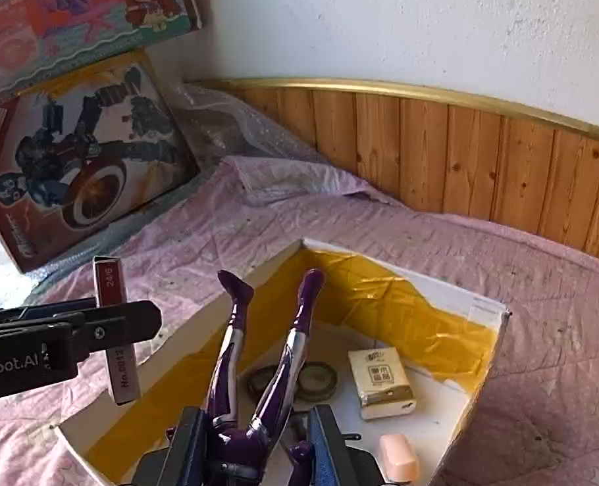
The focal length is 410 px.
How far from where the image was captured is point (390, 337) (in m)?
0.423

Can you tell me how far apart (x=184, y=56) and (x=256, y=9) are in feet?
0.879

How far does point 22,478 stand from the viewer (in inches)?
11.58

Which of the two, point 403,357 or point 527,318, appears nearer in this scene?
point 403,357

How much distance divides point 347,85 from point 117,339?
69.4cm

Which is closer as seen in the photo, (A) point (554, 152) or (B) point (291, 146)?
(A) point (554, 152)

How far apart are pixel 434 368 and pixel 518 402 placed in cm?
10.5

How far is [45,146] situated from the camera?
66.6cm

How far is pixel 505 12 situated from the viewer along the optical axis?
0.506 meters

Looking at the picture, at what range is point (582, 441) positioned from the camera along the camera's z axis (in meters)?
0.308

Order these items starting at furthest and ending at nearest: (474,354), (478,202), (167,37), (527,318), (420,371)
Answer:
(167,37) > (478,202) > (527,318) > (420,371) > (474,354)

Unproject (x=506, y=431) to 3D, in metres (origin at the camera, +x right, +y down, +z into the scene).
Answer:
(0.214, 0.175, 0.337)

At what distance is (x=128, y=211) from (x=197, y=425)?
2.517 ft

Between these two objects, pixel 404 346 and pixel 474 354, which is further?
pixel 404 346

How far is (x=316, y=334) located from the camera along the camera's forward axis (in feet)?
1.532

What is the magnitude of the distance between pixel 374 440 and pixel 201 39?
92.2 centimetres

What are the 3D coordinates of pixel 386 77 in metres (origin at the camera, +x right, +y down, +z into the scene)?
(0.162, -0.304, 0.689)

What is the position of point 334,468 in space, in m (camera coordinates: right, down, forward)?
(0.009, 0.053, 0.085)

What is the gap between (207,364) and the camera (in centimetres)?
35.9

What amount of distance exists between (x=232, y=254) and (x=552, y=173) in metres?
0.553

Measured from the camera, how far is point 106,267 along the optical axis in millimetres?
174

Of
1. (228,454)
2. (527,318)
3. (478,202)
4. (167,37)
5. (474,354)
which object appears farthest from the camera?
(167,37)

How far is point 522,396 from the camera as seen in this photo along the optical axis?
0.372m
